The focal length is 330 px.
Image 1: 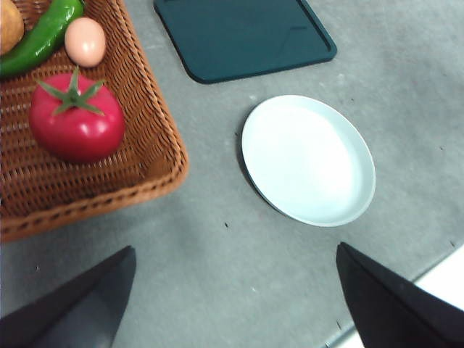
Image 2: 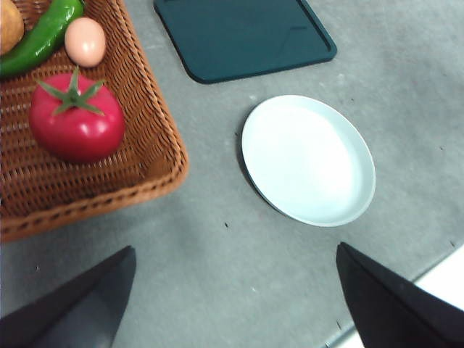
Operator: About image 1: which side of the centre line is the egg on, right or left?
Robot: left
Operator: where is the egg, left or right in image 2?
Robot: left
